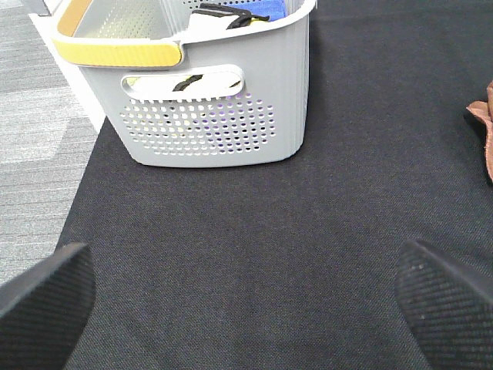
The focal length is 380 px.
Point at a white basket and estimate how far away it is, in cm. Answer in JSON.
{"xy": [249, 122], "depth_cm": 39.5}
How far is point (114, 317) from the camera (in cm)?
36.2
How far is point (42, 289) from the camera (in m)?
0.090
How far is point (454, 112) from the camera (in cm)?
46.7
